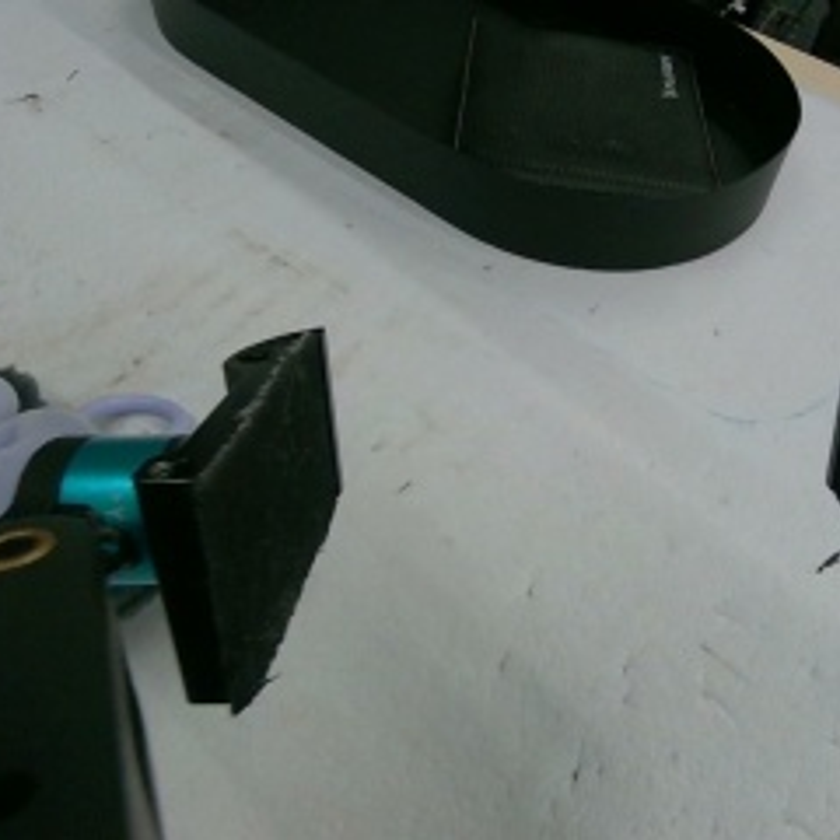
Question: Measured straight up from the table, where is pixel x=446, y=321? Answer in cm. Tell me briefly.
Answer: Its height is 0.0 cm.

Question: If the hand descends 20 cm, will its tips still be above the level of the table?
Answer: nope

